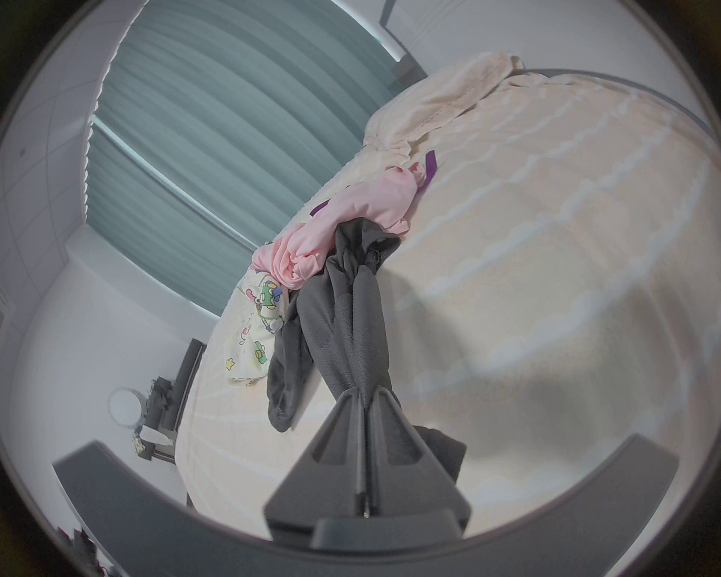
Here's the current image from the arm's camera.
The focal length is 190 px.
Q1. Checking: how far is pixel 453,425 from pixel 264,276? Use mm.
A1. About 315 mm

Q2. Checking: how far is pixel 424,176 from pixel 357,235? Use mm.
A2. About 150 mm

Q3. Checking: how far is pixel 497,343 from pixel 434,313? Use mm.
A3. About 56 mm

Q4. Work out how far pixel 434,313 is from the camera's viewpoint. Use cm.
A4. About 15.3 cm

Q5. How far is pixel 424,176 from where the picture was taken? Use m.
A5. About 0.267 m

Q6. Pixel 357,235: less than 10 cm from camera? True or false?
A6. False

